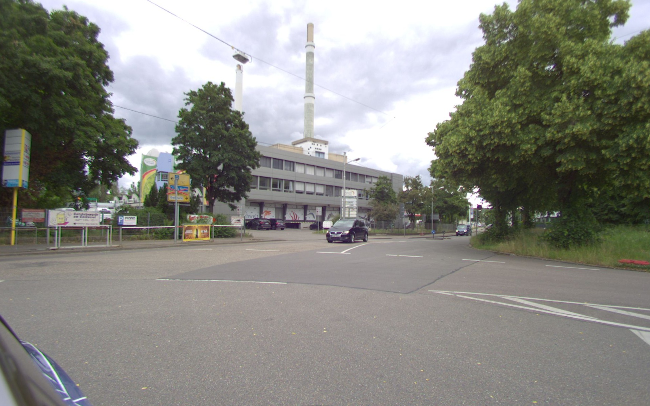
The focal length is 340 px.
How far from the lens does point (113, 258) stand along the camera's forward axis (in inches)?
448

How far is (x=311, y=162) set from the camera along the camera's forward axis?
59.3m

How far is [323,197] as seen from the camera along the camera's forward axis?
201 feet

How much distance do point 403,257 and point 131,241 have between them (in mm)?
15248

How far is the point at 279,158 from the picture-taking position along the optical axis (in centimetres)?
5420

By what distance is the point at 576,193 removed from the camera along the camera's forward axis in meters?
16.7

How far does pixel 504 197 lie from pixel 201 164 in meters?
22.6

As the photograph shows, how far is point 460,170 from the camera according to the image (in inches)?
727

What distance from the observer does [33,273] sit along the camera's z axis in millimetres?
8179

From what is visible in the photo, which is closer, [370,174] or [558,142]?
[558,142]

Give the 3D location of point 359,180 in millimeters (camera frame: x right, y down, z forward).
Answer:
(8129, -4226, 70095)

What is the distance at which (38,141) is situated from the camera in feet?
60.0

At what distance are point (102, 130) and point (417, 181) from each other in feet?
164

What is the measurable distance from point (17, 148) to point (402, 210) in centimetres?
3977

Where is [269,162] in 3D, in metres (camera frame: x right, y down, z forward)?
(-8.02, -6.05, 53.62)

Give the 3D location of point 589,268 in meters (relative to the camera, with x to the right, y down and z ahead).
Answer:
(9.25, 2.23, 11.57)

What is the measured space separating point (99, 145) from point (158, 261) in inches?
440

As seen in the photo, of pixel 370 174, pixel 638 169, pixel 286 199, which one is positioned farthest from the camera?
pixel 370 174

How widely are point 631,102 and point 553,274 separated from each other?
25.7 ft

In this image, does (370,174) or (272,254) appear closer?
(272,254)

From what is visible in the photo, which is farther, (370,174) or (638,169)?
(370,174)

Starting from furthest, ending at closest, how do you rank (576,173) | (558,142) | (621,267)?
(576,173) > (558,142) > (621,267)

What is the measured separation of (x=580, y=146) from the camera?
549 inches
